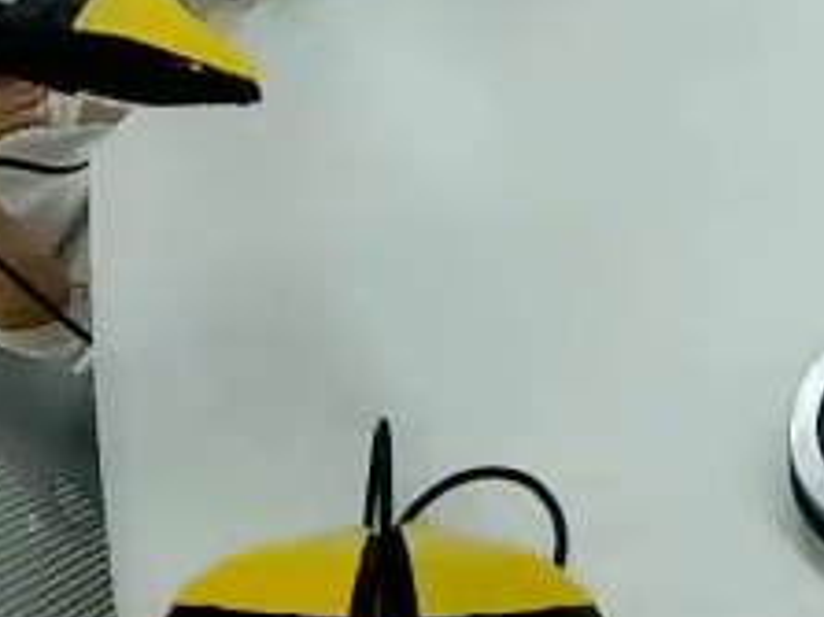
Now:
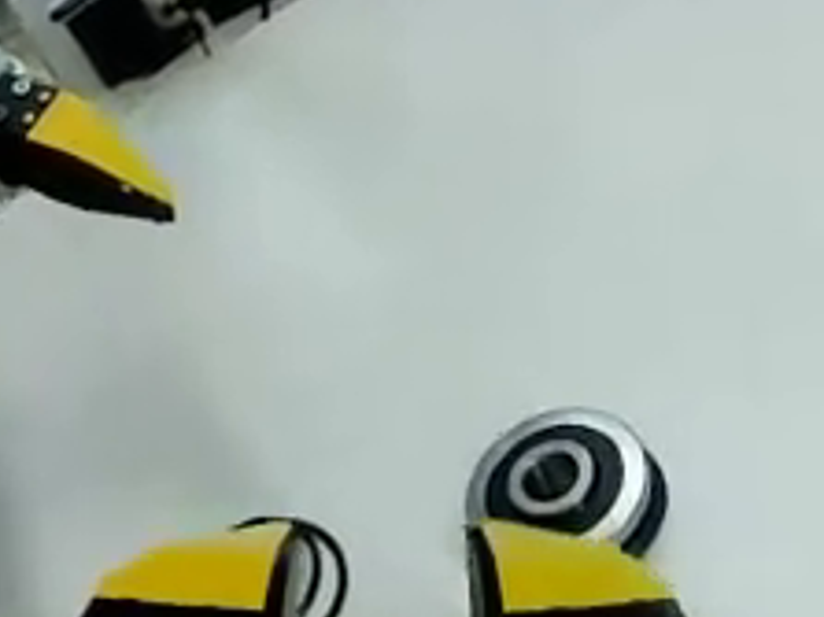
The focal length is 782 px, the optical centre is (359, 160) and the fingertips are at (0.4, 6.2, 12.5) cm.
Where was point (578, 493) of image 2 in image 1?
out of view
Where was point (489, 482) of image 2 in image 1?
[822, 403]
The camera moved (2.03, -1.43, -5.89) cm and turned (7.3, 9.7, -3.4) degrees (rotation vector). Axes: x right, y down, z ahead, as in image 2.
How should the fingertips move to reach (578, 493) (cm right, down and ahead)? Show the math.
In image 1: out of view, so can't triangulate
Depth by eye ≈ 14.8 cm
Right of the camera ≈ 4.5 cm
Down from the camera ≈ 6.9 cm
From the fingertips = (right, down, depth) - fingertips = (4.5, 6.9, 14.8) - (0.4, 6.2, 12.5) = (4.1, 0.7, 2.3) cm
Would the fingertips close on that exact spot? no
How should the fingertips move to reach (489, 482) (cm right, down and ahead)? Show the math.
In image 1: (822, 403)
Lens distortion: too large to triangulate
Depth by eye ≈ 16.5 cm
Right of the camera ≈ 2.9 cm
Down from the camera ≈ 7.3 cm
From the fingertips = (right, down, depth) - fingertips = (2.9, 7.3, 16.5) - (0.4, 6.2, 12.5) = (2.5, 1.1, 4.0) cm
Would the fingertips close on that exact spot? no
